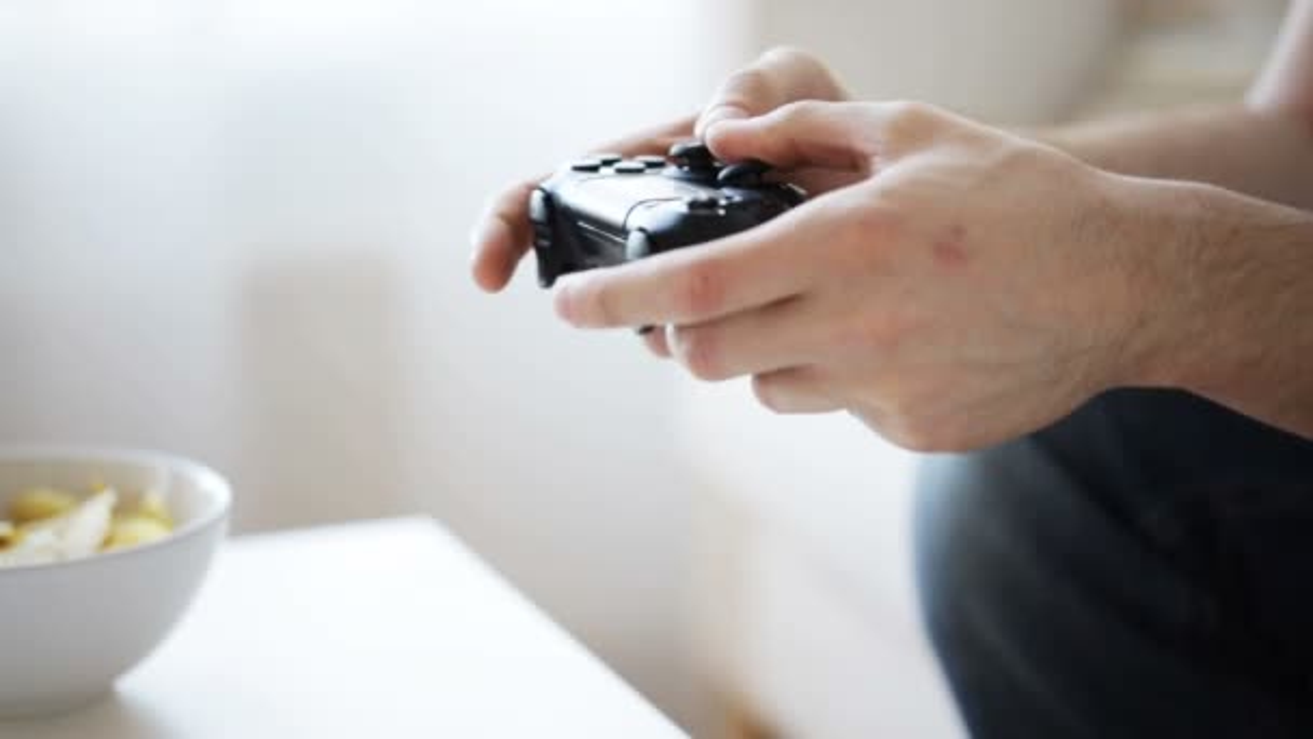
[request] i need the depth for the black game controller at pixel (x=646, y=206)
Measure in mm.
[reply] 861 mm
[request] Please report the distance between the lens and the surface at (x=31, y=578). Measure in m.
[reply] 0.89 m
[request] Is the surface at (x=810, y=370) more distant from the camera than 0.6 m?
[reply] Yep
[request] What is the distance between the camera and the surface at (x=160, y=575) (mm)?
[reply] 921 mm
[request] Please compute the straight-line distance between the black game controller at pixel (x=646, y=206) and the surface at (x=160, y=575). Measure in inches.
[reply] 8 in
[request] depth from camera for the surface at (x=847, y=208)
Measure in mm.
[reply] 814 mm
